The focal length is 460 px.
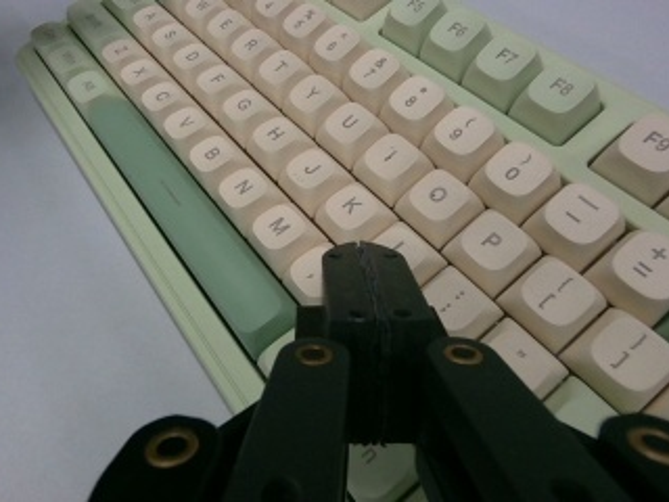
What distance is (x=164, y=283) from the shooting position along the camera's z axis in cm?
13.3

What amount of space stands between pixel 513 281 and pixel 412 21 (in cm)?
9.3

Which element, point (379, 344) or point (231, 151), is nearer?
point (379, 344)

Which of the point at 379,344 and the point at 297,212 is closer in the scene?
the point at 379,344

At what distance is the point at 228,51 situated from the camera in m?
0.171

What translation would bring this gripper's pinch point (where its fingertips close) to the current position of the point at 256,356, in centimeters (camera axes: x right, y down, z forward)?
(-2.5, 2.1, 0.3)

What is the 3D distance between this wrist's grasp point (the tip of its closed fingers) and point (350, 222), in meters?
0.019

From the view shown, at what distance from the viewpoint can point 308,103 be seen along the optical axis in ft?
0.486

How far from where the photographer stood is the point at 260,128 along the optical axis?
14.6 cm

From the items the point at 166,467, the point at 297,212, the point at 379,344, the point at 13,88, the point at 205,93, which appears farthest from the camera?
the point at 13,88

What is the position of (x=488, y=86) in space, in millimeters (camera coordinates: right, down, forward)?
(46, -49, 137)

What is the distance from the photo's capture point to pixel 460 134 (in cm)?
12.8

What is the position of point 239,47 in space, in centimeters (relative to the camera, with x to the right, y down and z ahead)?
(-3.6, -7.6, 16.8)

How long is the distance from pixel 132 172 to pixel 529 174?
12.2cm

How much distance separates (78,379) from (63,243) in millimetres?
57

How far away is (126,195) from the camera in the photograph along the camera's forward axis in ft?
0.491

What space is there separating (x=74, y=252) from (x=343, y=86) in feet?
0.387

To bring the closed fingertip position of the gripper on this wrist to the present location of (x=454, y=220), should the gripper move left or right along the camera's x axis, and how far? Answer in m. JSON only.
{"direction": "right", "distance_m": 0.026}

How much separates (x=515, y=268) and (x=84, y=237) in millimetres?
154

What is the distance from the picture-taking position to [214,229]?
0.435 feet

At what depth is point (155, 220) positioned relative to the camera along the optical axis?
0.145 meters

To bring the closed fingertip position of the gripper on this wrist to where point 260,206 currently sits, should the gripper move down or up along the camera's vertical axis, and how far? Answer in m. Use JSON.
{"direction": "up", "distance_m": 0.020}

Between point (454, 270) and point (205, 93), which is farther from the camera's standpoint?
point (205, 93)

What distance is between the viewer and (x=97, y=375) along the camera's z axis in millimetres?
145

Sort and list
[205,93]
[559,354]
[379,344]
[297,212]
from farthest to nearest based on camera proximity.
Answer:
[205,93]
[297,212]
[559,354]
[379,344]

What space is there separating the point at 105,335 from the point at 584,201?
150 mm

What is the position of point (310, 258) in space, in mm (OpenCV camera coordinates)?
(-7, 2, 122)
